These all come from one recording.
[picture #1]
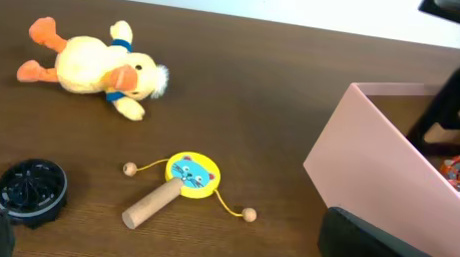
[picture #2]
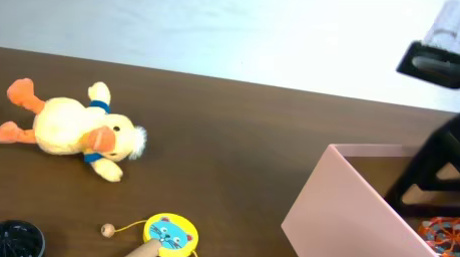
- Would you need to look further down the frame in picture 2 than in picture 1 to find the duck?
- yes
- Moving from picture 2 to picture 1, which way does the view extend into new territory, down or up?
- down
